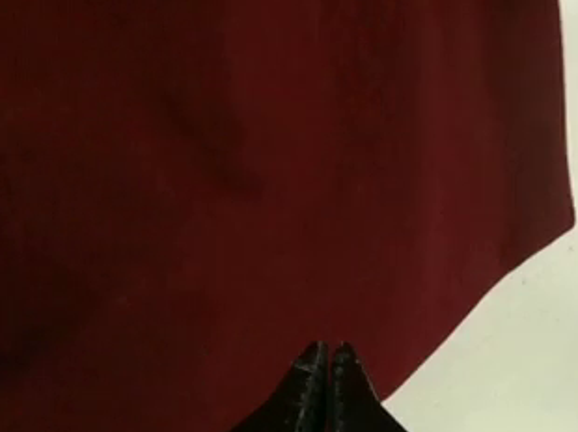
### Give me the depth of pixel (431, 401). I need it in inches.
11.5 inches

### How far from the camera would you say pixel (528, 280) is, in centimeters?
31.0 centimeters

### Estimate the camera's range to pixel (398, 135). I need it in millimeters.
225 millimeters

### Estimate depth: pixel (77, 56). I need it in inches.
6.5 inches

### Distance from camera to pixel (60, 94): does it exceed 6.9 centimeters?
yes

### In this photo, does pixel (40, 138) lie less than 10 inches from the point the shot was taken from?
yes

